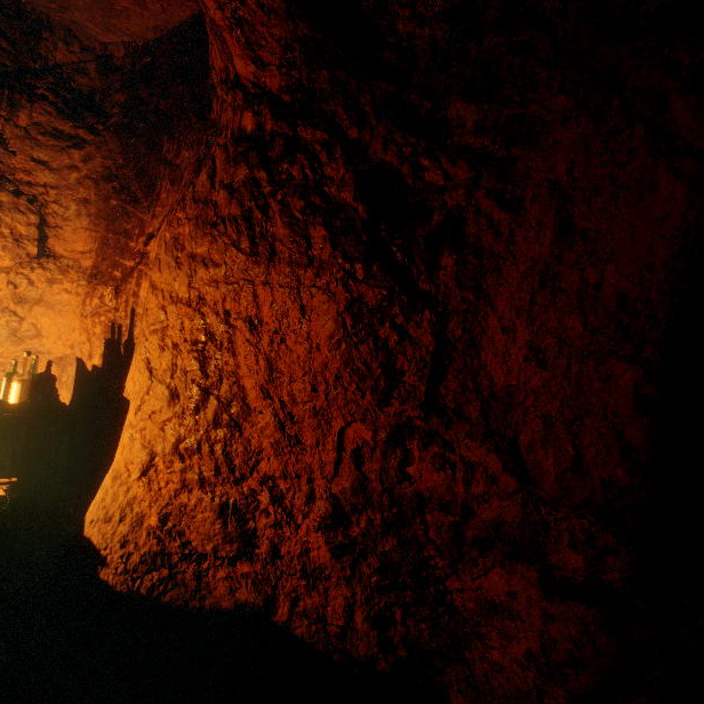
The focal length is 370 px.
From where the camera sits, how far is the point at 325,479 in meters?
2.18

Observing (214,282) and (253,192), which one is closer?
(253,192)

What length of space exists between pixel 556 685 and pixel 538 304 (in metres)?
1.56

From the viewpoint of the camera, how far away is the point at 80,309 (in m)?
3.86

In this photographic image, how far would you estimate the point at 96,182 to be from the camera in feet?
12.3

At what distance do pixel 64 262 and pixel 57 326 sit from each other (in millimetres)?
707

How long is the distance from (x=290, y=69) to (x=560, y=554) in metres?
2.58

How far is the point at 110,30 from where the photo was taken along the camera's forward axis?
3.46 meters

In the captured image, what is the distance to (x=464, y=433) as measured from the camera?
5.63 feet

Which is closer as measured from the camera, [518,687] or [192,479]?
[518,687]

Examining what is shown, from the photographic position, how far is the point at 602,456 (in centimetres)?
123

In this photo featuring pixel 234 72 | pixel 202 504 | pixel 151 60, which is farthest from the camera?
pixel 151 60

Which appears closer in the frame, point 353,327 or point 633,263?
point 633,263

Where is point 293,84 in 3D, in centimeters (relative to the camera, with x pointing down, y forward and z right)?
(-141, 191, -31)

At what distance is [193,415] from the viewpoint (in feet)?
8.30

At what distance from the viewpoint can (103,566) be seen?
97.9 inches

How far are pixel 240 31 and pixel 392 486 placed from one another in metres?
2.56

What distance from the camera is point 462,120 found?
62.4 inches

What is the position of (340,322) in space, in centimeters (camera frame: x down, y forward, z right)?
(-16, 194, -6)

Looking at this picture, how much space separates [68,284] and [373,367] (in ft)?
12.8

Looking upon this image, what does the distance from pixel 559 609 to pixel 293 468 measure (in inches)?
58.3

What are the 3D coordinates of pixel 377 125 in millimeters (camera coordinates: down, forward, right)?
(-1108, 1772, 125)

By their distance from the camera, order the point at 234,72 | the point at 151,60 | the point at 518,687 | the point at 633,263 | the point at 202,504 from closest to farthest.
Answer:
the point at 633,263 < the point at 518,687 < the point at 234,72 < the point at 202,504 < the point at 151,60
